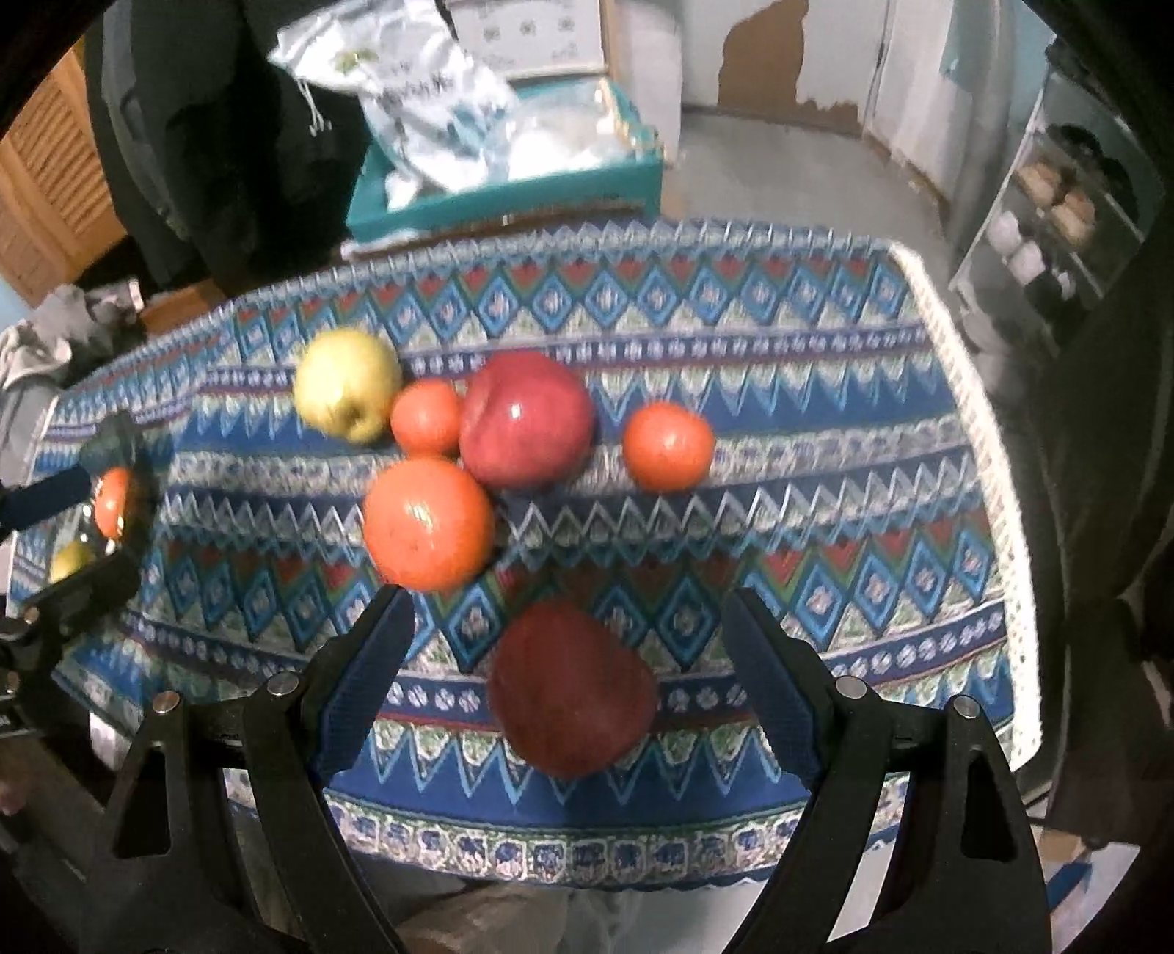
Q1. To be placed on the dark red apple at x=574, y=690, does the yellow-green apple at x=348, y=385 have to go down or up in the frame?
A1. down

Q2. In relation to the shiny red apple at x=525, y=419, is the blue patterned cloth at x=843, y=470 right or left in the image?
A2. right

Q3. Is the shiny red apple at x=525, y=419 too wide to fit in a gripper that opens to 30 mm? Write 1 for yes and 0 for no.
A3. 1

